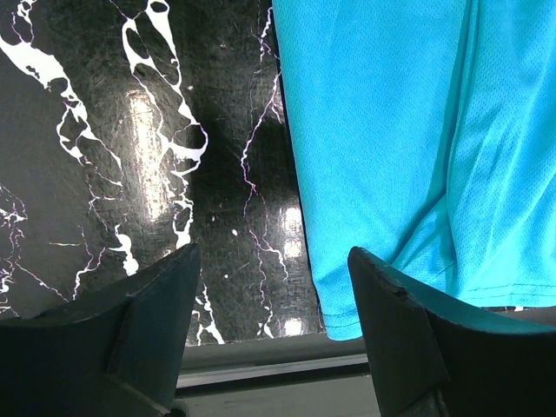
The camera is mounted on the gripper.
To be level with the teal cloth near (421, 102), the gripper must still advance 8.3 centimetres.
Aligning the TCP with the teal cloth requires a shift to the right.
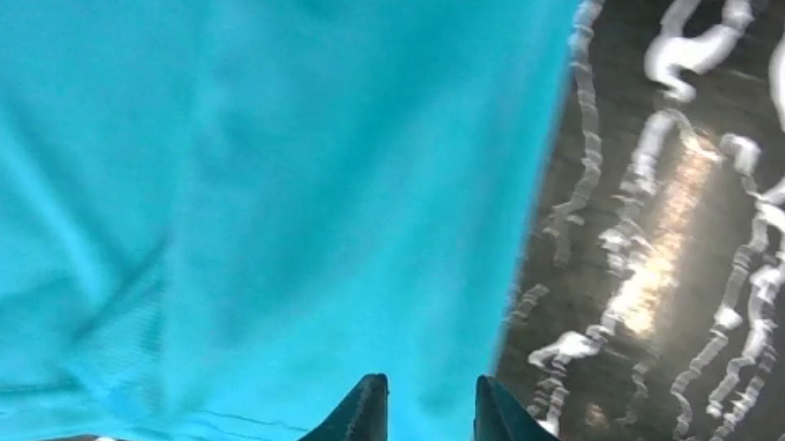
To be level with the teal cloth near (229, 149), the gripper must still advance 6.1 centimetres.
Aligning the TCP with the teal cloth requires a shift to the left.
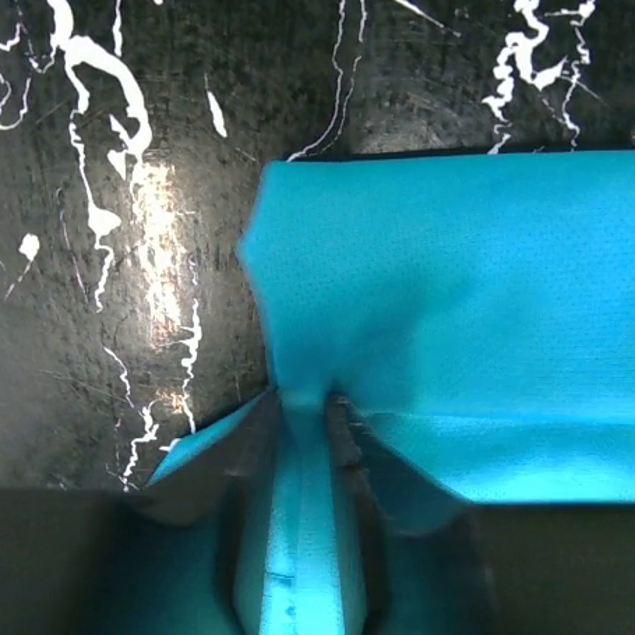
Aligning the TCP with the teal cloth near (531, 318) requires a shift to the right.
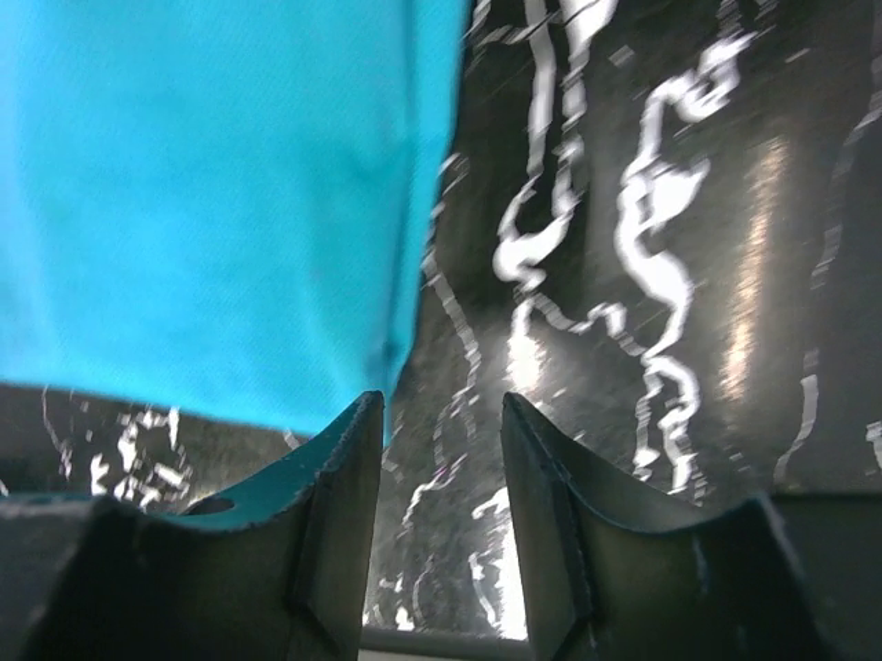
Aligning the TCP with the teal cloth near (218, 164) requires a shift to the left.
